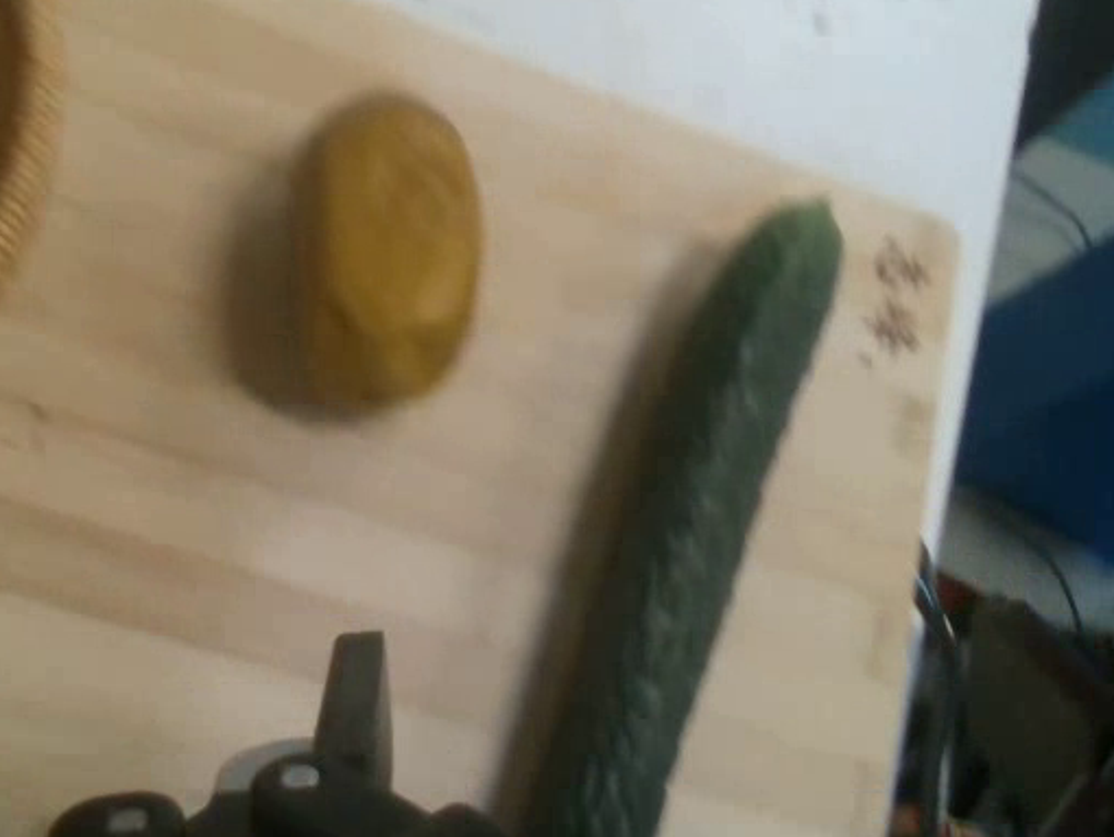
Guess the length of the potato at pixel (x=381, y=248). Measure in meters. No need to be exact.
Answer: Estimated 0.09 meters.
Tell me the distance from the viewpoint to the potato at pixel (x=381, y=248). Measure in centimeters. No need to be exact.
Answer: Somewhere near 33 centimeters.
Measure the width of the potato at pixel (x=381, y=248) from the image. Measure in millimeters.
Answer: Somewhere near 51 millimeters.
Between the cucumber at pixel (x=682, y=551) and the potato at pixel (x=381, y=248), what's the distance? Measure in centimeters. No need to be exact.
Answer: Estimated: 11 centimeters.
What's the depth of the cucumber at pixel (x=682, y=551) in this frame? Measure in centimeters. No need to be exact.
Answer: It's roughly 35 centimeters from the lens.
